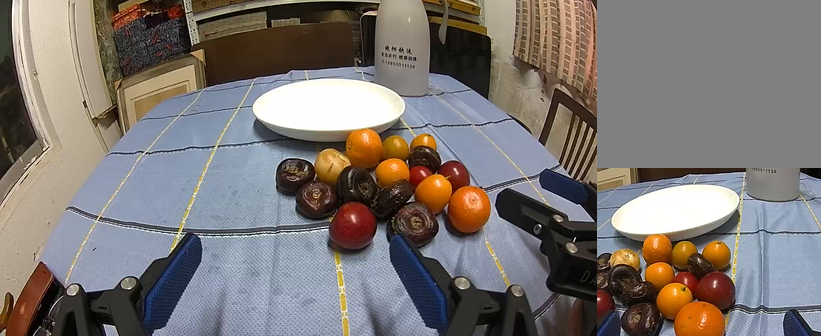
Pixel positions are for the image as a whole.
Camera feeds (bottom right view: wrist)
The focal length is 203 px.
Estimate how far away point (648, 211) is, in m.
0.45
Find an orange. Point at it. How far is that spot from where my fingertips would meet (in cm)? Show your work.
Where the fingertips would meet: at (704, 310), depth ≈ 12.9 cm
Orange: at (700, 325), depth ≈ 15.9 cm
Ahead = object depth - fingertip depth = 15.9 - 12.9 = 3.0 cm
Right of the fingertips ≈ -0.3 cm
Down from the fingertips ≈ 2.2 cm
Distance = √(ahead² + right² + down²) = √(3.0² + (-0.3)² + 2.2²) = 3.7 cm
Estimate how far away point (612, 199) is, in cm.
61.8
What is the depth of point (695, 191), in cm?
48.3
